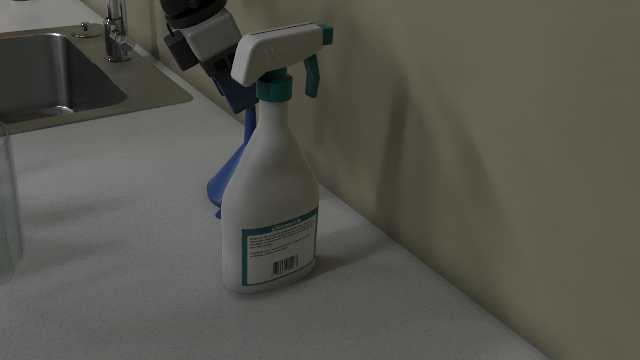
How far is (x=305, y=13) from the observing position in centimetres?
76.4

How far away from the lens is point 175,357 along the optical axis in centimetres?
54.4

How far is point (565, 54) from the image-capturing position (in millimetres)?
481

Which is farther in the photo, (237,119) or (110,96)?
(110,96)

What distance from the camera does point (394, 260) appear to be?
27.22 inches

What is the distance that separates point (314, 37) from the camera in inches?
21.12

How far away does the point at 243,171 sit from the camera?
0.567 metres

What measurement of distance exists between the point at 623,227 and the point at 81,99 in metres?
1.166

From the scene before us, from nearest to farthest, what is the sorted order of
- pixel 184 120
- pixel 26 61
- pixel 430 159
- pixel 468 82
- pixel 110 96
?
pixel 468 82 < pixel 430 159 < pixel 184 120 < pixel 110 96 < pixel 26 61

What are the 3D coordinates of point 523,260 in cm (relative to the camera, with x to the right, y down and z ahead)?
(19.2, 7.6, 56.8)

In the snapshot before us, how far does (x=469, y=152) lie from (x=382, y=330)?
0.640 feet

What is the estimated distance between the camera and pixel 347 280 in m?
0.655

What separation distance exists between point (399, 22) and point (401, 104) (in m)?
0.087

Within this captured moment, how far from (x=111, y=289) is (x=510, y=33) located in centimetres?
46.0

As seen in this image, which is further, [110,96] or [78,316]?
[110,96]

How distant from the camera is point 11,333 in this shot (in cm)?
55.8

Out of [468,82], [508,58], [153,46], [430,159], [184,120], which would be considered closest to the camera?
[508,58]

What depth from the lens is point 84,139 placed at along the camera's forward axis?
909mm

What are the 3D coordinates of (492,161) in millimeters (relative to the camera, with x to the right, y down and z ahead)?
(164, -18, 570)

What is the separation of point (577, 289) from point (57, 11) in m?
1.424

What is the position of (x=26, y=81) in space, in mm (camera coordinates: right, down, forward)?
(-664, -223, 1358)

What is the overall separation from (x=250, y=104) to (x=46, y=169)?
0.325 metres

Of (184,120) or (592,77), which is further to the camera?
(184,120)
